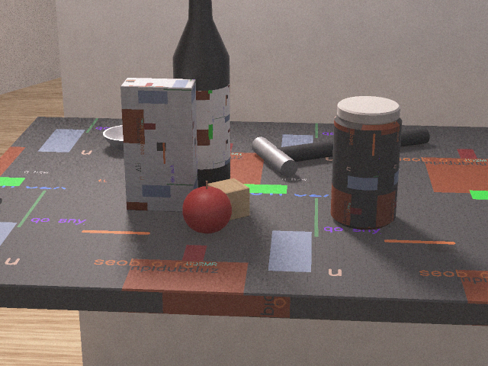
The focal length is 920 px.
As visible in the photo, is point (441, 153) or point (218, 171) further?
point (441, 153)

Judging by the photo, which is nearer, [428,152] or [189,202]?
[189,202]

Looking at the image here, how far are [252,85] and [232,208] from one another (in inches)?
24.44

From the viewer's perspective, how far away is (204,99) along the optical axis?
1213 mm

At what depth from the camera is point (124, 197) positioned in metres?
1.260

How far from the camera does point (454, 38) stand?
5.588 ft

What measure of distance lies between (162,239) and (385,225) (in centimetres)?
28.0

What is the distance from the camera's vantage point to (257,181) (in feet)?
4.317

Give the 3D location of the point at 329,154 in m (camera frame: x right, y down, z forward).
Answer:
(0.128, -0.043, 1.396)

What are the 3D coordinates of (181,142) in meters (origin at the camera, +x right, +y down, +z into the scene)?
(-0.080, -0.052, 1.179)

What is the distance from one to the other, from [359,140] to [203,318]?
938mm

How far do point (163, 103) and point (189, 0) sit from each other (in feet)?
0.472

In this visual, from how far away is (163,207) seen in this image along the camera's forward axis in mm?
1215

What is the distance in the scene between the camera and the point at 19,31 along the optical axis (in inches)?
160.83

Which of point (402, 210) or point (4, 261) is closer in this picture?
point (4, 261)

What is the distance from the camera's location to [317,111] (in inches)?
69.86

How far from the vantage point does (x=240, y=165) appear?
4.513 feet
